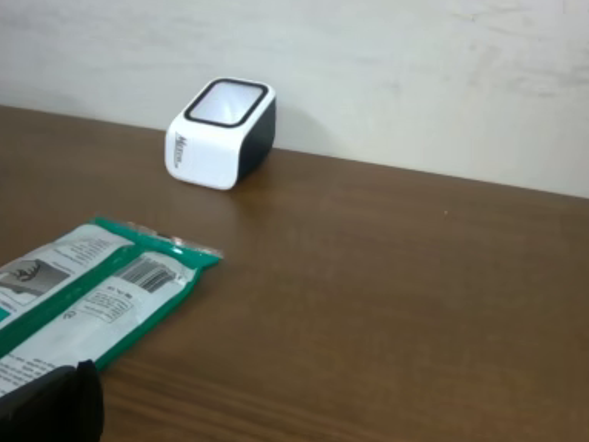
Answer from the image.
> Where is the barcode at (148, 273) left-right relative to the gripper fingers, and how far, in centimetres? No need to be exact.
left 14 cm
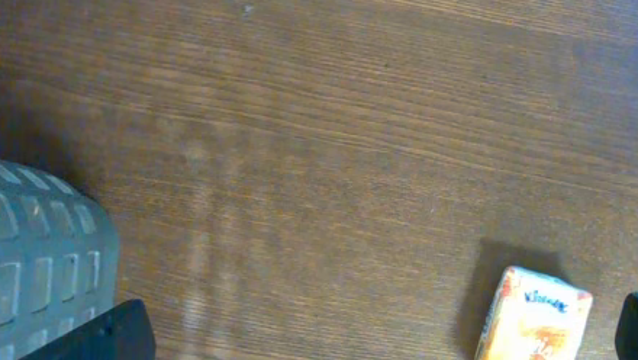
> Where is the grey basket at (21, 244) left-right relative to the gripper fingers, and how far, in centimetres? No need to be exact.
left 16 cm
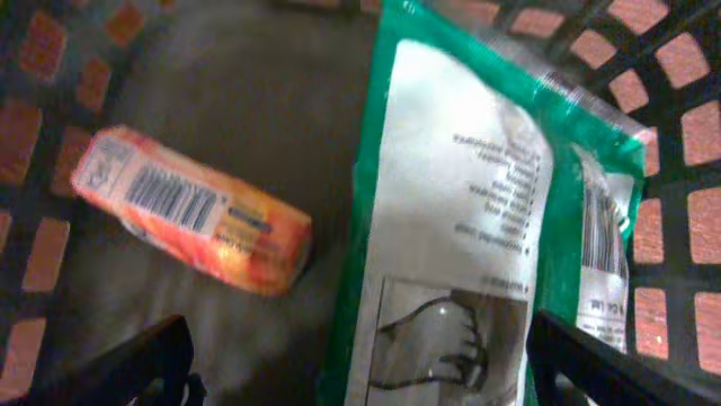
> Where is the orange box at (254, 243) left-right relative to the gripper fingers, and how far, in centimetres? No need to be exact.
left 3 cm
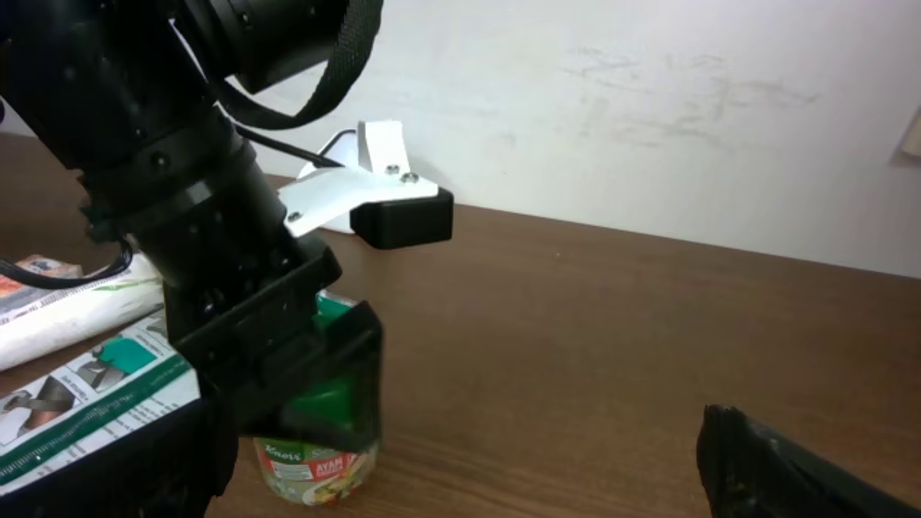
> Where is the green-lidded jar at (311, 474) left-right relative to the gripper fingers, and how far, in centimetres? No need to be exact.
left 7 cm
